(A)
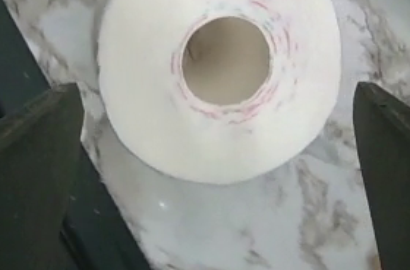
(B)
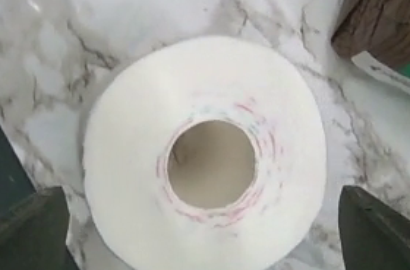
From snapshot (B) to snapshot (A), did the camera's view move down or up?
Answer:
down
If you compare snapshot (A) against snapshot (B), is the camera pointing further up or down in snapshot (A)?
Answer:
down
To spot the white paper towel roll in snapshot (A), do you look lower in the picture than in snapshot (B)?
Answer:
no
